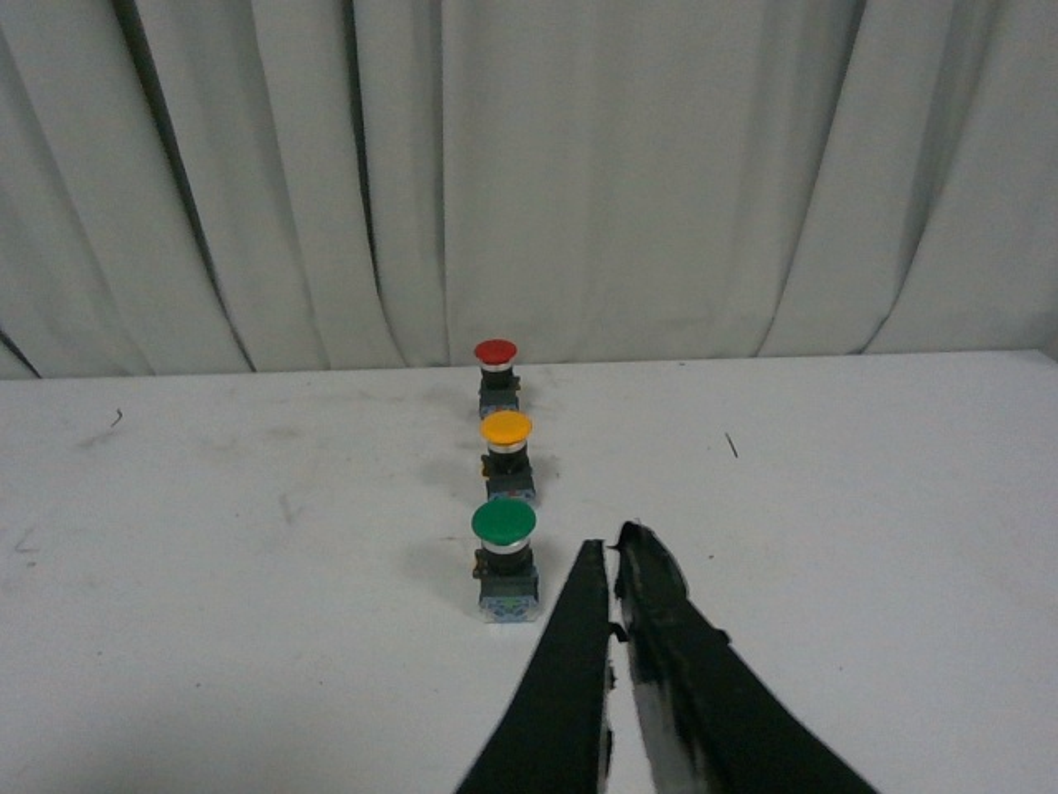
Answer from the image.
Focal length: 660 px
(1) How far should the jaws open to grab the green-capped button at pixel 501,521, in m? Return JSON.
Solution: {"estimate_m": 0.037}
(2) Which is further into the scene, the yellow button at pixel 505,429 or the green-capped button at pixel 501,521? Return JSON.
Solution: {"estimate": "yellow button"}
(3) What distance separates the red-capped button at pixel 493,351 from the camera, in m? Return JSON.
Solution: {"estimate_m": 0.579}
